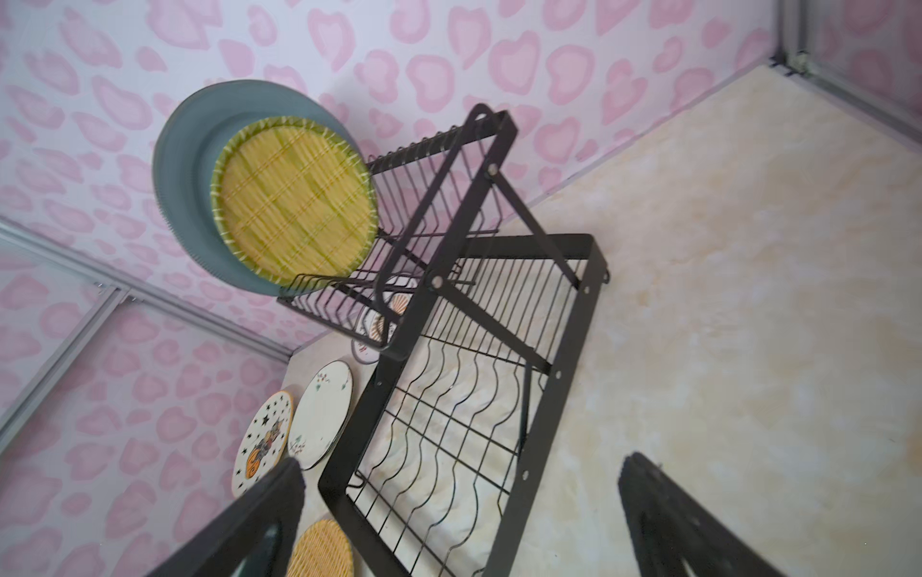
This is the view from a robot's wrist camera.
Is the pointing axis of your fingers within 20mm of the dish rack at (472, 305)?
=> no
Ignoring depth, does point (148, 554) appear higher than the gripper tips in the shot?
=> no
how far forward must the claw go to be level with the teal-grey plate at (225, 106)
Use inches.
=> 12.6in
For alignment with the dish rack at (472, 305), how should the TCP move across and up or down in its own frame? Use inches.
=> 0.5in to the right; 1.3in down
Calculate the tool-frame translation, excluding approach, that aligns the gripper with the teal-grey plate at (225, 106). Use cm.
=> 23.8cm to the left; 9.5cm up
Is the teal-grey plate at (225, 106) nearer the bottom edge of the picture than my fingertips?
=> no
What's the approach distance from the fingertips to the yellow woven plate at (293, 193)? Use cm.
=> 31.6cm
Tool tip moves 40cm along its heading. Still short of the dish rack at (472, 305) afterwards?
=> no
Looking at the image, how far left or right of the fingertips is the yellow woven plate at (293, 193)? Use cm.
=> 18.4cm to the left
